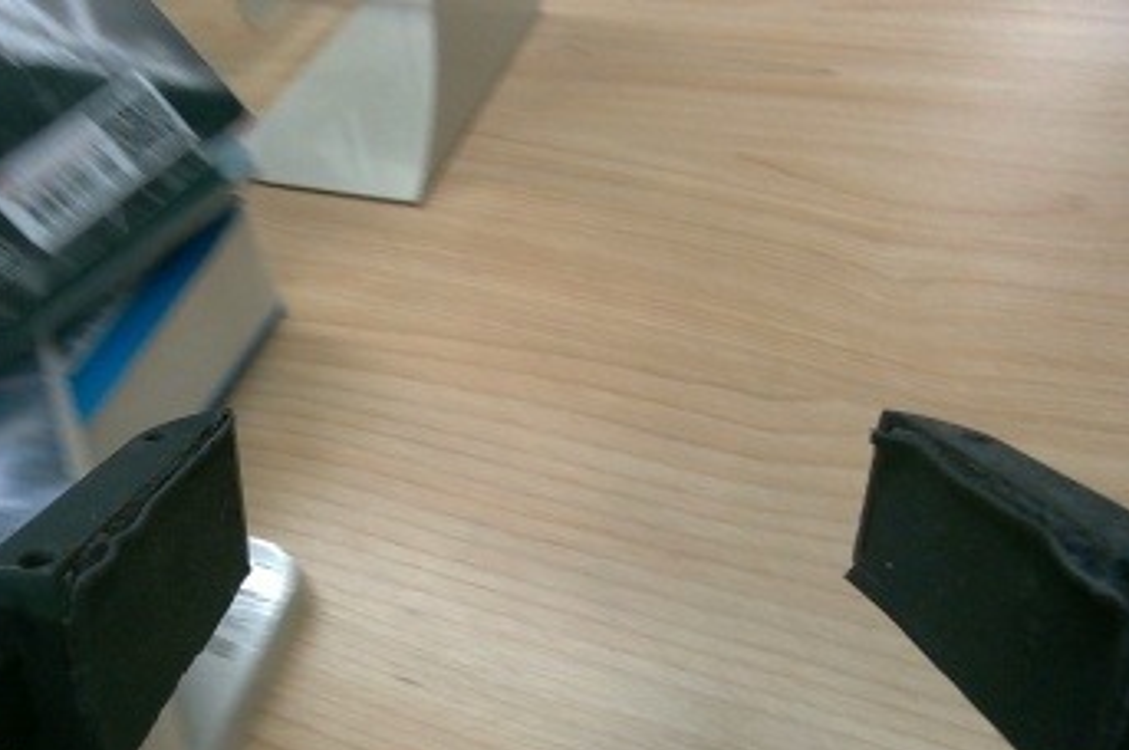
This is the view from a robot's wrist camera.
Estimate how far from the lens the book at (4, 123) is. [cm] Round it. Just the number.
15
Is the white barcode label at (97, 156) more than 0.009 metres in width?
yes
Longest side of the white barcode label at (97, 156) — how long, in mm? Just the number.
42
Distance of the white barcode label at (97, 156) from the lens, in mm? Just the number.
154
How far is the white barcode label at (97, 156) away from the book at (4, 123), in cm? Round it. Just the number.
2
